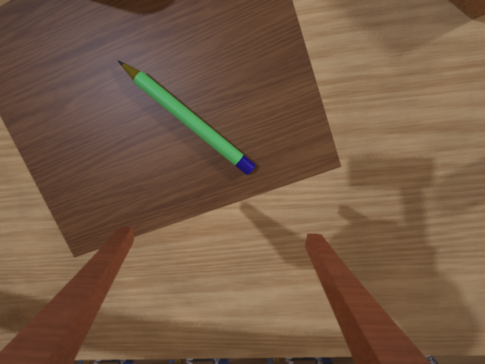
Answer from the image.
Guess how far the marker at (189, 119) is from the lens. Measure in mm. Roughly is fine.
208
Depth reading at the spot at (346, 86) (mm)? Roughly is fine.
218
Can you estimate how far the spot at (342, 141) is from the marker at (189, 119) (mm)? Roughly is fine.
126
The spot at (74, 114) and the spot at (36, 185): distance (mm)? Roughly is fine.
78
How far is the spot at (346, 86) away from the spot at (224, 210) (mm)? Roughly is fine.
142
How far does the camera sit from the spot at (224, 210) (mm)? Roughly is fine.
239
